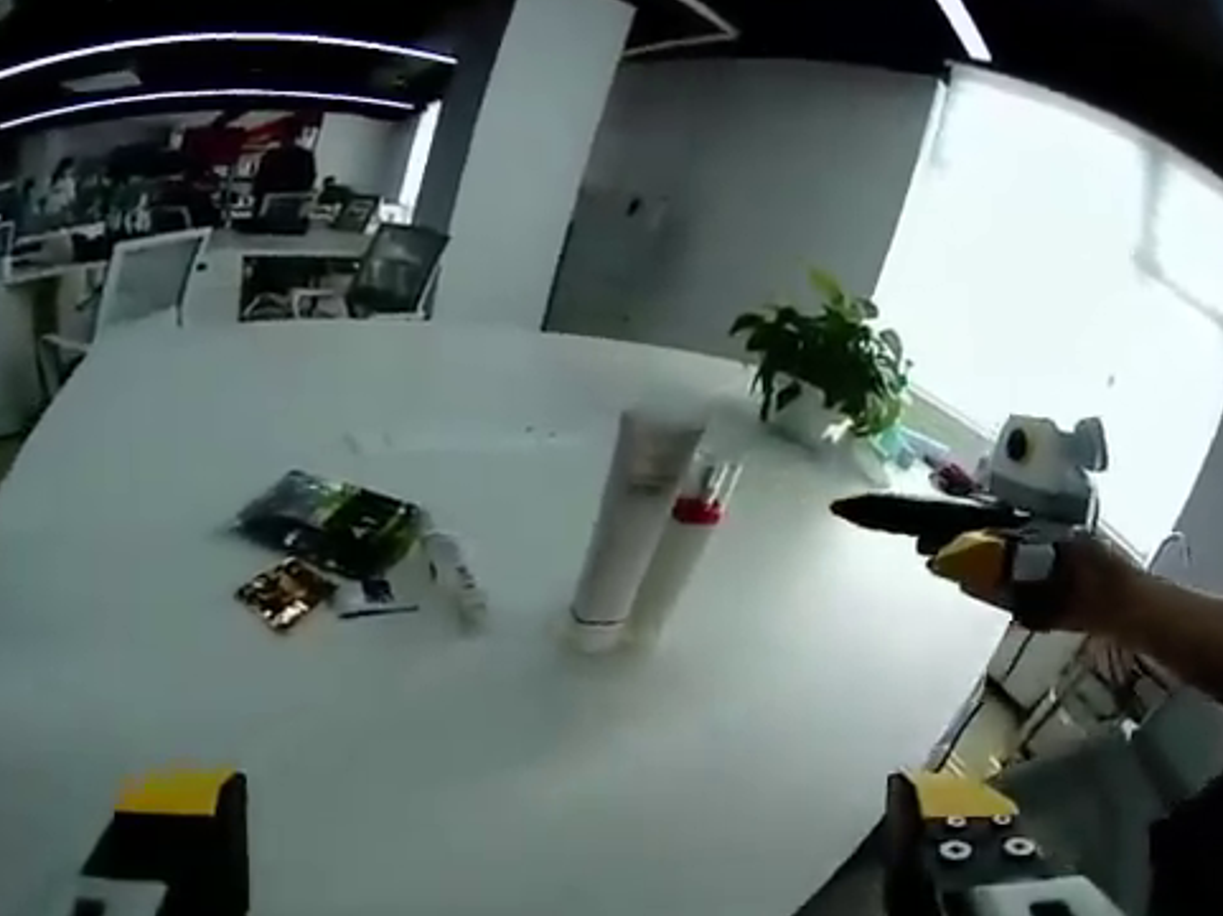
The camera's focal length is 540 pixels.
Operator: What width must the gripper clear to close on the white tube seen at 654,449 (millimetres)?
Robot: Around 42 mm.
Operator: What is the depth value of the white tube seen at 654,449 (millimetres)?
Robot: Around 310 mm.
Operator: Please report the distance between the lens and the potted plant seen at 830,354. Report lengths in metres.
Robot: Around 0.939 m.
